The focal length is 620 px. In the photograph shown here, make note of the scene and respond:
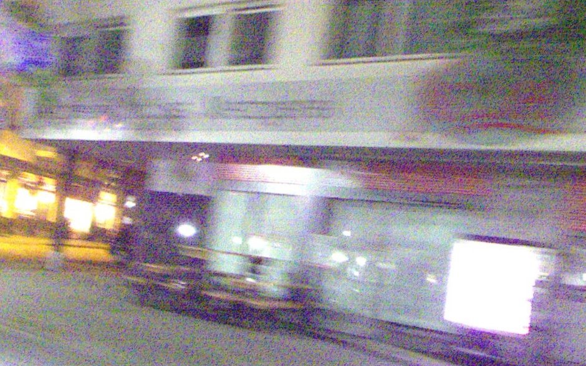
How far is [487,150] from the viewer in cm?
909

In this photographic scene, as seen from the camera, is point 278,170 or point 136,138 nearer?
point 278,170

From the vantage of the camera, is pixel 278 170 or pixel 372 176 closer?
pixel 372 176

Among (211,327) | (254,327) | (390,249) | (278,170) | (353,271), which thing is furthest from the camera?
(278,170)

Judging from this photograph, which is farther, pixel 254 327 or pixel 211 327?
pixel 254 327

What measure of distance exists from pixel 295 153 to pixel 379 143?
1.76 m

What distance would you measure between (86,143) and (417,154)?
28.4 feet

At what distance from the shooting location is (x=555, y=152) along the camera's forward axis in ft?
27.9

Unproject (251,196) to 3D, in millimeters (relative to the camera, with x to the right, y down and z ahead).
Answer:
(-844, 297, 13153)

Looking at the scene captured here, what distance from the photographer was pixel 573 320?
8879mm

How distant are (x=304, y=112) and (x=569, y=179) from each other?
469cm

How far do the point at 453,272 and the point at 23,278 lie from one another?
9170 mm

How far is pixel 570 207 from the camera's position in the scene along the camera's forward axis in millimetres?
9153

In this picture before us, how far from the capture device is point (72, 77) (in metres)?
15.9

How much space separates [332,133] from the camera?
10834 mm

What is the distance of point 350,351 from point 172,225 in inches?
248

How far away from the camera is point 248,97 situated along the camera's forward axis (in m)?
12.1

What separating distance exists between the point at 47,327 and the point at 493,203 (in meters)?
6.81

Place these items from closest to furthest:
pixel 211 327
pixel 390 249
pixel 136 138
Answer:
pixel 211 327, pixel 390 249, pixel 136 138

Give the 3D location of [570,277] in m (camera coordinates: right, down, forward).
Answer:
(4.30, 1.39, 9.10)

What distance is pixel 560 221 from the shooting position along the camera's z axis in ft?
30.3

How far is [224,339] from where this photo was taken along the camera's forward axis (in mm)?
8571

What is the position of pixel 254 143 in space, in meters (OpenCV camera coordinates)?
(-0.71, -0.71, 11.87)
